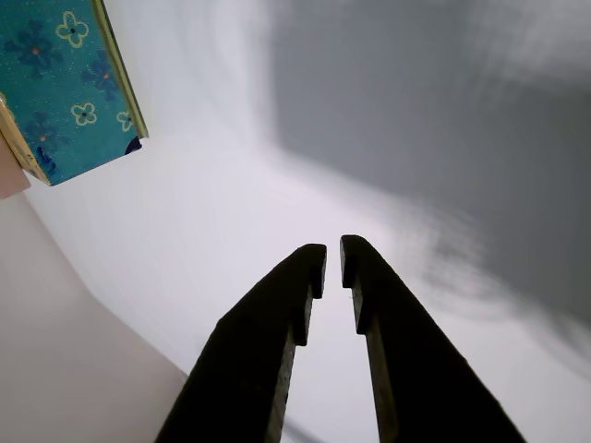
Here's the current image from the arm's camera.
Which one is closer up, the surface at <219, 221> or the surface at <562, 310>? The surface at <562, 310> is nearer.
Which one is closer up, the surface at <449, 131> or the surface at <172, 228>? The surface at <449, 131> is nearer.
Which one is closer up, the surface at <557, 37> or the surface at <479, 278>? The surface at <557, 37> is nearer.
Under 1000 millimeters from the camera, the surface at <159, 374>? yes
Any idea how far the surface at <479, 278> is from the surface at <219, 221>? Approximately 126 millimeters.
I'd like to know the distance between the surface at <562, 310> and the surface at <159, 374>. 686 millimeters or so.
